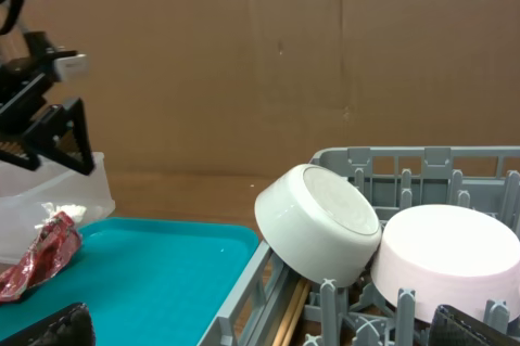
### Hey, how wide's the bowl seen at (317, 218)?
Approximately 3.9 in.

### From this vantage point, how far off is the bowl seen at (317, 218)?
Close to 10.5 in.

